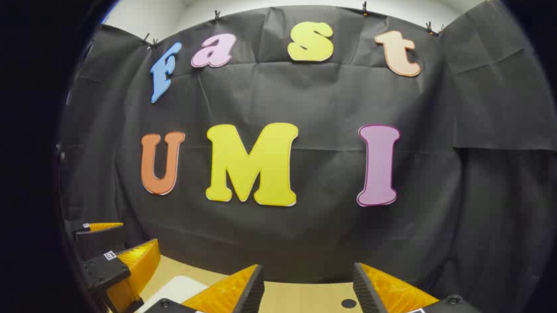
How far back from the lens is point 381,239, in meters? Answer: 0.695 meters.
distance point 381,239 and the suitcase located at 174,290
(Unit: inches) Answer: 32.4 inches.
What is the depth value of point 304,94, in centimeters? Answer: 76.5 centimeters.
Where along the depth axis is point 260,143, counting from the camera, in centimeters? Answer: 77.0 centimeters.
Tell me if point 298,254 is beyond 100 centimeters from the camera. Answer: No.
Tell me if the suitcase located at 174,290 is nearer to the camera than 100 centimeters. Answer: Yes.
